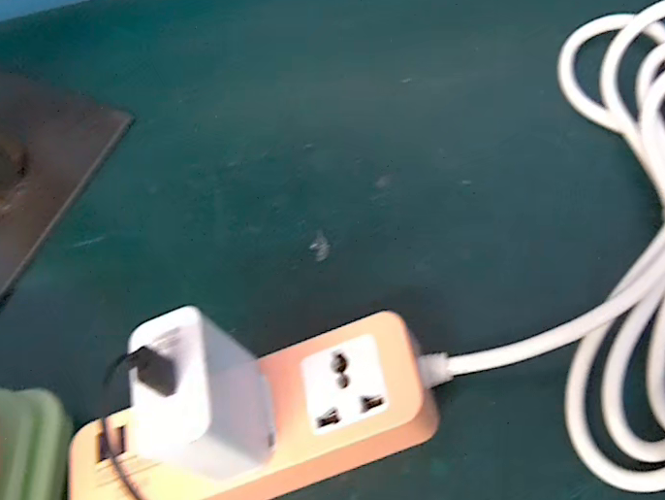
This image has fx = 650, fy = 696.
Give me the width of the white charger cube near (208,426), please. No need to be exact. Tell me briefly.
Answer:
The white charger cube near (208,426): about 6 centimetres.
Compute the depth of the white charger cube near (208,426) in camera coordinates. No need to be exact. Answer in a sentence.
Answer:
I'd say 23 centimetres.
